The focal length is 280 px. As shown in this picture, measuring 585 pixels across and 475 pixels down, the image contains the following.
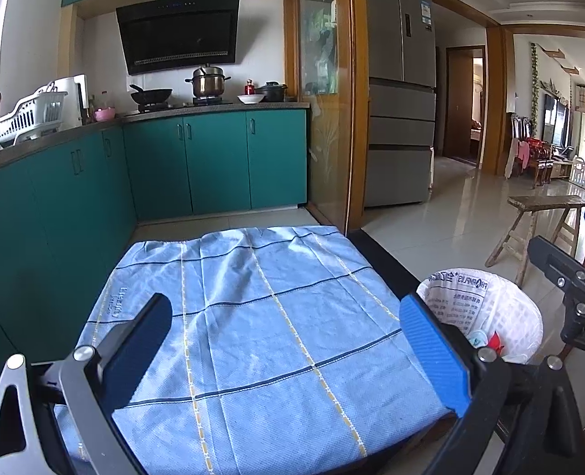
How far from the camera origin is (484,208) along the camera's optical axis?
7.124 ft

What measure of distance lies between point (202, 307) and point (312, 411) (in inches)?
10.04

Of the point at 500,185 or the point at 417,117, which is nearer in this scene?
the point at 417,117

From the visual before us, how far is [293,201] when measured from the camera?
2089 millimetres

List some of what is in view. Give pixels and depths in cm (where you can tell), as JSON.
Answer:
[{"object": "white-lined trash basket", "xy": [505, 316], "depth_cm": 47.2}, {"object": "blue checked cloth", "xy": [259, 325], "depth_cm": 41.2}, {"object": "dish rack", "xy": [23, 118]}]

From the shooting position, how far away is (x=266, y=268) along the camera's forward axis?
551 millimetres

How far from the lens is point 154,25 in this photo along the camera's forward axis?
140.4 centimetres

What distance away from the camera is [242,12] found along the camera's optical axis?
176.7cm

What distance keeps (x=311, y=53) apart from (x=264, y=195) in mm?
1080

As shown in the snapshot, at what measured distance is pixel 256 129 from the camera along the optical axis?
5.813 feet

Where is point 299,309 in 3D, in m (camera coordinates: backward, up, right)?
(-0.443, -0.116, 0.011)

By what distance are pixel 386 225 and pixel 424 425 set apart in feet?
5.663

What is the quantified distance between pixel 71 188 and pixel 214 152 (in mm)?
1049

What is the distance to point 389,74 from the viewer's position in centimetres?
166.5

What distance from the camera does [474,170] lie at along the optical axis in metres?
3.554

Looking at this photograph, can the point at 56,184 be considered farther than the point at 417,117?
No

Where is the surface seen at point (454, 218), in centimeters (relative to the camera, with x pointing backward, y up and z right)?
(-197.9, 12.9, 130.1)
